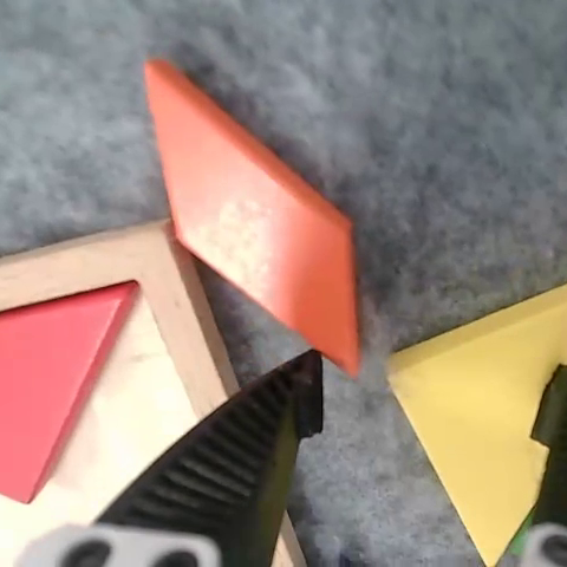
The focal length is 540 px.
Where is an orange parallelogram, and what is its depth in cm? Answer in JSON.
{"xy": [260, 228], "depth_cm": 10.8}
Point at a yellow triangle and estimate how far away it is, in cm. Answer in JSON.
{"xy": [525, 372], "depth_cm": 12.4}
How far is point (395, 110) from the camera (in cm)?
10.7
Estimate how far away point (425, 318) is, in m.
0.125
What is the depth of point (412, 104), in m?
0.106
